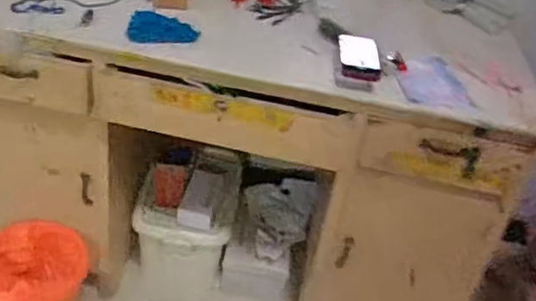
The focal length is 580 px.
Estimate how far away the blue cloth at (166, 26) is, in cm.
127.1
